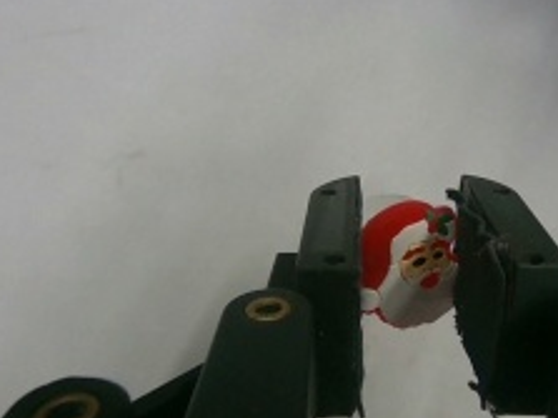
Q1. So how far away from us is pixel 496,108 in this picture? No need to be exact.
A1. Approx. 7 inches.

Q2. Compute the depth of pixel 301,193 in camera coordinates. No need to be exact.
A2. Approx. 7 inches.

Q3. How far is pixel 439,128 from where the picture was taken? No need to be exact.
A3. Approx. 7 inches.

